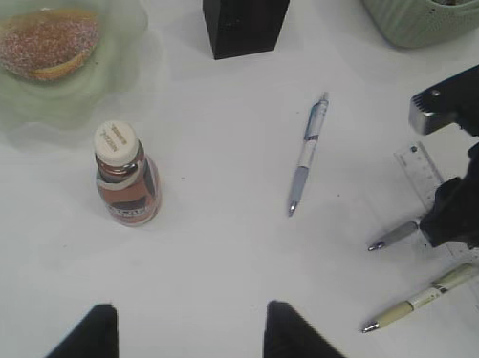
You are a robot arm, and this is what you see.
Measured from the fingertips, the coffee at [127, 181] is 0.269 metres away.
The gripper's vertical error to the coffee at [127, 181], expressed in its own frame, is 0.040 metres down.
